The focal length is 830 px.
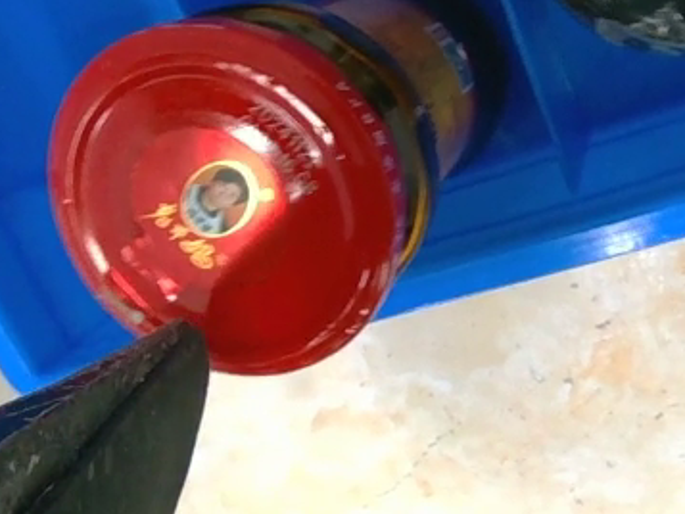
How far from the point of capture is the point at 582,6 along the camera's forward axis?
0.462 ft

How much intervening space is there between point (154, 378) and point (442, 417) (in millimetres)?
213

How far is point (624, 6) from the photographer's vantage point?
0.14m

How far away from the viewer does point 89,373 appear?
11.9 cm

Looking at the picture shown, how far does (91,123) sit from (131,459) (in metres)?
0.06

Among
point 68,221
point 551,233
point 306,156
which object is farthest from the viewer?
point 551,233

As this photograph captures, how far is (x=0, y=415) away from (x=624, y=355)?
0.765 ft

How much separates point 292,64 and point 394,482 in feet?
0.81

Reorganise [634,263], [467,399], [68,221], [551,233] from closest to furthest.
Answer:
1. [68,221]
2. [551,233]
3. [634,263]
4. [467,399]

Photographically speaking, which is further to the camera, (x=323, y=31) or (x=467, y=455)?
(x=467, y=455)

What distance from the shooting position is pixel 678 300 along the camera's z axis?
0.28 metres

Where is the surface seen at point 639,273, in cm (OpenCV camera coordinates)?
(10.3, 0.6, 27.6)

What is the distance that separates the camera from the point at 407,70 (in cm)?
16.9

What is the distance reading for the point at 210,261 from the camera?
152mm

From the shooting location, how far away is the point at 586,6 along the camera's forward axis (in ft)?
0.46

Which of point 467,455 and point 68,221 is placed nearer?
point 68,221

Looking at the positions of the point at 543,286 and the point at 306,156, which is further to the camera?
the point at 543,286

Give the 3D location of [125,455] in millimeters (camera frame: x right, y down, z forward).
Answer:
(-28, 27, 119)

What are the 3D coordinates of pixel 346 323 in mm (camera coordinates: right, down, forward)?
(1, 12, 150)

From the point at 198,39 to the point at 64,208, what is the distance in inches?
1.68

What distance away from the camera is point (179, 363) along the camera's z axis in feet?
0.46

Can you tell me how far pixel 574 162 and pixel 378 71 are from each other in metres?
0.08

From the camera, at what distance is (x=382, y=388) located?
32.9cm
